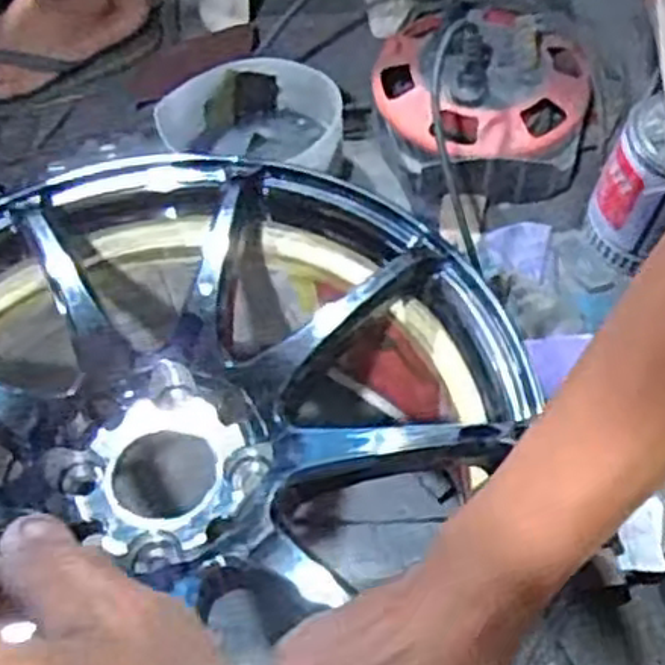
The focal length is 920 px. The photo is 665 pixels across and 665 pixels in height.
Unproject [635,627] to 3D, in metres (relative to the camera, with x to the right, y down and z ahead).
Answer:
(0.215, 0.209, 0.647)

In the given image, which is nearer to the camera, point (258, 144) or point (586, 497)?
point (586, 497)

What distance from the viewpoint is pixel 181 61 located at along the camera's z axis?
97.1cm

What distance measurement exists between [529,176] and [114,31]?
1.520 ft

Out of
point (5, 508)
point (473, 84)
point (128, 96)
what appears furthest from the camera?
point (128, 96)

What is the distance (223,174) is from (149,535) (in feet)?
0.805

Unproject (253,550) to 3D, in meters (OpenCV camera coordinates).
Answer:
(-0.041, 0.116, 0.501)

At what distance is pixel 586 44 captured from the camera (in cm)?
98.4

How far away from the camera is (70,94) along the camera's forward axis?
3.076 ft

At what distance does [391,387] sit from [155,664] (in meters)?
0.565

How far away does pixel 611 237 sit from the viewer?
2.634 feet

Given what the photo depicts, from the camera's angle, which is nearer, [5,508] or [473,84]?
[5,508]

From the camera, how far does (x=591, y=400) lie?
348mm

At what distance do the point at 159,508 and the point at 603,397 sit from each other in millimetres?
446

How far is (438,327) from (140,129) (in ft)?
1.535

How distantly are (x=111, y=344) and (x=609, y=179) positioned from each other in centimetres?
45.5

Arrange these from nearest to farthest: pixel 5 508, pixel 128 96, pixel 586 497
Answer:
pixel 586 497, pixel 5 508, pixel 128 96

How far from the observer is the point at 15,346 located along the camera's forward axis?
668 millimetres

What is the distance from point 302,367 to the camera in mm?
556

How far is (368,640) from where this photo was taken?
0.375 m

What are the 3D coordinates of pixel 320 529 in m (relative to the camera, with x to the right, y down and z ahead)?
(-0.008, 0.148, 0.703)

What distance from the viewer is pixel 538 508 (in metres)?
0.348

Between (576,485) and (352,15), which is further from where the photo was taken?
(352,15)
